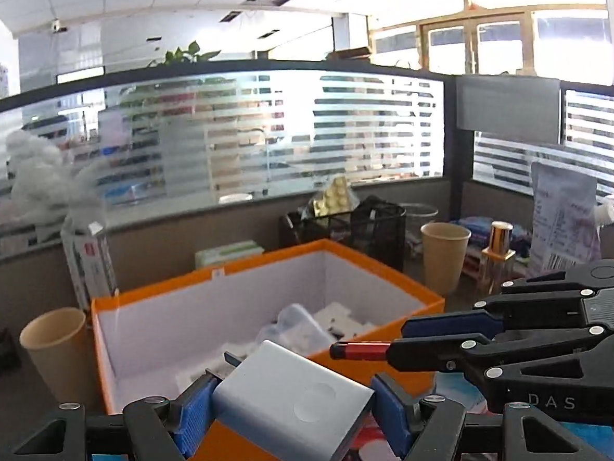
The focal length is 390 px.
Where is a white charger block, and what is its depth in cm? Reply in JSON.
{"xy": [291, 406], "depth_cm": 12.6}
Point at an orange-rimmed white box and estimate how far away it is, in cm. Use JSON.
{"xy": [155, 331], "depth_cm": 40.2}
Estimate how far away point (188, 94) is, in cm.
48.2
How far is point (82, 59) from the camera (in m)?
3.66
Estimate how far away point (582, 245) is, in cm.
33.1
